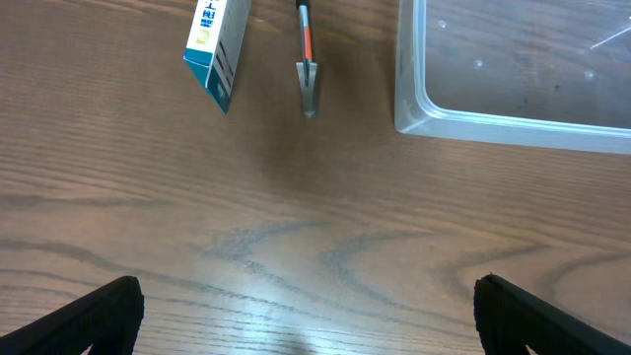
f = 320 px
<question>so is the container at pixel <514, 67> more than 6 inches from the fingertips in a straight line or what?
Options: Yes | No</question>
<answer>Yes</answer>
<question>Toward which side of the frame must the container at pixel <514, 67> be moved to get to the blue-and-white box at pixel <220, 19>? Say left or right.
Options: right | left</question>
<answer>left</answer>
